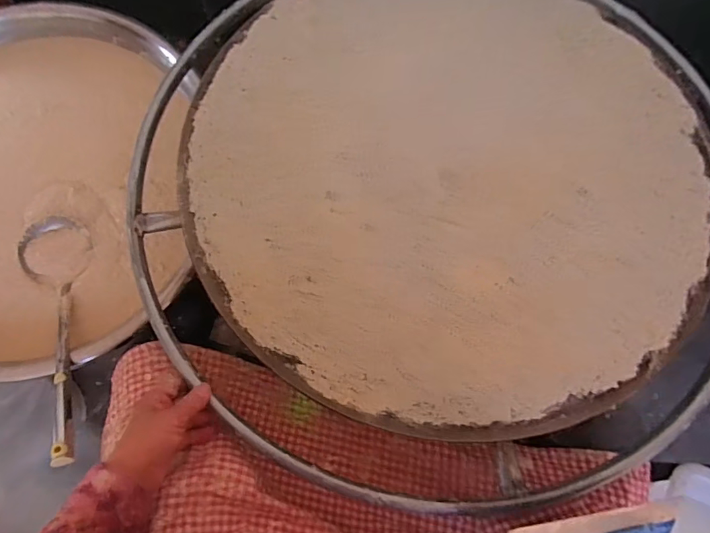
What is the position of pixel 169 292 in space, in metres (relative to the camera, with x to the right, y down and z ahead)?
(-0.262, 0.037, 0.656)

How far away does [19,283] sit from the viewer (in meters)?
0.67

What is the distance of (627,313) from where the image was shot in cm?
53.4

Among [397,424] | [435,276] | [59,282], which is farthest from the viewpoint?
[59,282]

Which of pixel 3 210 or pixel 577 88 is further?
pixel 3 210

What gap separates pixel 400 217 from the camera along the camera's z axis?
1.766 ft

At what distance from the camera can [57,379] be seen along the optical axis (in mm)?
564

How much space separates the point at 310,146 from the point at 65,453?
1.472 feet

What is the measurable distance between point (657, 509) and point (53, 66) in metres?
0.99

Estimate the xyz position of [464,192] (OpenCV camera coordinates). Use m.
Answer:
(0.114, -0.078, 0.558)

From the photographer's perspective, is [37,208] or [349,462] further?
[37,208]

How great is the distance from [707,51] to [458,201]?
92.1cm

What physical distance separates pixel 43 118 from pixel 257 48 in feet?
1.39

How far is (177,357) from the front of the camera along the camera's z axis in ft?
1.63

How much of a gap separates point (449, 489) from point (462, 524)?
1.54 inches

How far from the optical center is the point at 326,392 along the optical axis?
465 millimetres

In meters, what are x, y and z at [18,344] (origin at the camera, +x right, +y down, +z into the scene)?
(-0.470, 0.107, 0.620)

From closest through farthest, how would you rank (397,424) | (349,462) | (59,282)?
(397,424)
(349,462)
(59,282)

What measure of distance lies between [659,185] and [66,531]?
2.210ft

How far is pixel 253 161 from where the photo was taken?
543 millimetres

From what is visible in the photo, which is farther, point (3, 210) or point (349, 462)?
point (3, 210)

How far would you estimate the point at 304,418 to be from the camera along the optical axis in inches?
23.59

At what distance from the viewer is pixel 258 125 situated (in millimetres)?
557
